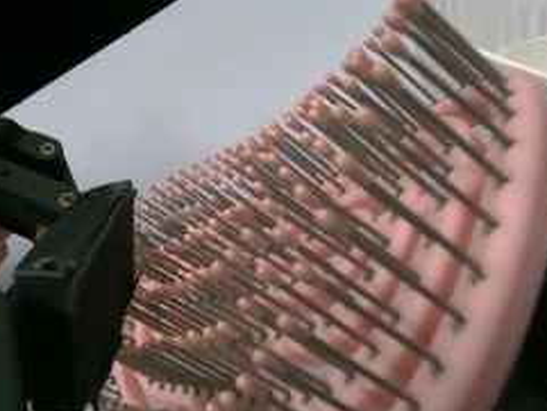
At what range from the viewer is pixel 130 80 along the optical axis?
40.0 centimetres

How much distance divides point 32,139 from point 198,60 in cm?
23.6

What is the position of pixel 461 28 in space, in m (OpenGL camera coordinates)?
(0.080, 0.076, -0.214)

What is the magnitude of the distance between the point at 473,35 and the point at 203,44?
0.24m

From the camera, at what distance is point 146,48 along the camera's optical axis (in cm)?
43.0

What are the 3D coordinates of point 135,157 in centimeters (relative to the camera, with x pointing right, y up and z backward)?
(-9.5, 3.3, -32.8)

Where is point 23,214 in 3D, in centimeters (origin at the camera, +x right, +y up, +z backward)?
(-8.8, -0.3, -16.7)

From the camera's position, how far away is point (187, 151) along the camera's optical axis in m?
0.31

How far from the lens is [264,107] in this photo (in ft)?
1.04

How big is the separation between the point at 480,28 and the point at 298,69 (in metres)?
0.13

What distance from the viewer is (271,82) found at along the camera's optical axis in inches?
13.01

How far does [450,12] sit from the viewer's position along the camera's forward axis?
0.20 metres

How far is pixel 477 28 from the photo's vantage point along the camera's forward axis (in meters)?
0.22

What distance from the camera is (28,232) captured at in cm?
17.8

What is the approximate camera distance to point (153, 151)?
32.7cm

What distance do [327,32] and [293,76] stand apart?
48mm
